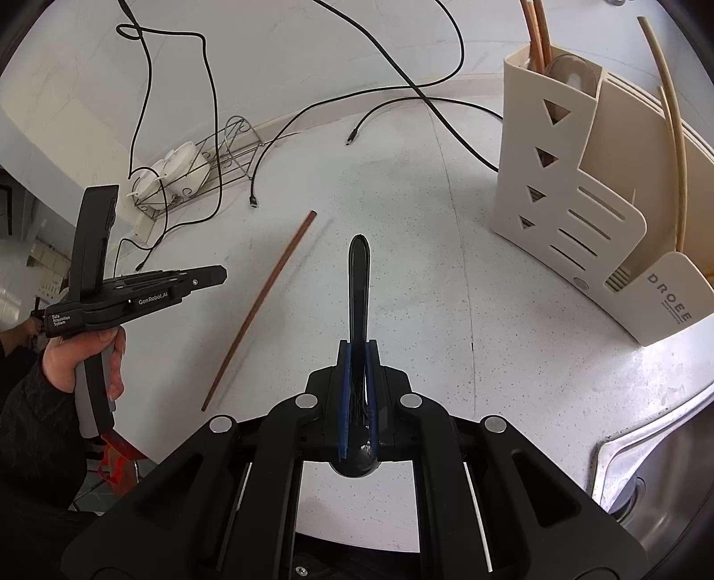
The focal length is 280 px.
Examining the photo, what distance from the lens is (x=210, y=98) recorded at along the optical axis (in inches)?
13.67

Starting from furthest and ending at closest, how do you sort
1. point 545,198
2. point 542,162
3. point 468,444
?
point 545,198 > point 542,162 > point 468,444

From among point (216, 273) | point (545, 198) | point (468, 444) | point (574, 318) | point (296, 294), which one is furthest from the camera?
point (296, 294)

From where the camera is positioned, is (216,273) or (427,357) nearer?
(427,357)

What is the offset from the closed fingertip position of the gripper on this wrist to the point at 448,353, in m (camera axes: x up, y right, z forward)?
(-0.023, 0.076, 0.083)

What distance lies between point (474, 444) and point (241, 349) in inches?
10.63

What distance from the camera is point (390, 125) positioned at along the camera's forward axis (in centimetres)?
35.1

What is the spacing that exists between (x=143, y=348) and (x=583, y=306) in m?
0.58

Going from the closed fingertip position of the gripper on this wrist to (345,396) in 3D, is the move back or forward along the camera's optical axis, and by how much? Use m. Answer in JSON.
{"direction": "back", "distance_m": 0.045}

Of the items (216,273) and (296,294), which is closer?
(216,273)

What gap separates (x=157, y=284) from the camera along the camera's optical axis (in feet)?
0.52

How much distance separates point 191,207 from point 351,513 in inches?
21.21

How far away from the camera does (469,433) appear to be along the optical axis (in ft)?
0.23

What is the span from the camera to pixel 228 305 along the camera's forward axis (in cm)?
31.1

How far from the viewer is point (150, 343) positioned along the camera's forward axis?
1.122 feet

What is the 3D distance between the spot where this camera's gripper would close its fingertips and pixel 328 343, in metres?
0.12

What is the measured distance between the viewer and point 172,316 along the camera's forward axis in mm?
345

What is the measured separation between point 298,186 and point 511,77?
302 millimetres

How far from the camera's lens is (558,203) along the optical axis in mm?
145

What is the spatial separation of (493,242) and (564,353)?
0.402 ft

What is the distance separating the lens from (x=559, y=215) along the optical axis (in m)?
0.15

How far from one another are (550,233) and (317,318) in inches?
8.75

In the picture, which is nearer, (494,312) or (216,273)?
(494,312)

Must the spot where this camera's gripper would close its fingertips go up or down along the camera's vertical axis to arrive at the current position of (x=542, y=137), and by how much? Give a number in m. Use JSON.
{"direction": "up", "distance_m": 0.121}

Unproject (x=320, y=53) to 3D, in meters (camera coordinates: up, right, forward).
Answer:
(0.331, -0.050, 0.293)

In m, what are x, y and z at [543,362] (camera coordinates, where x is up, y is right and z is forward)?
(-0.067, 0.155, 0.180)

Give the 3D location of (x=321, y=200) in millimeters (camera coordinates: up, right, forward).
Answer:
(101, -41, 329)
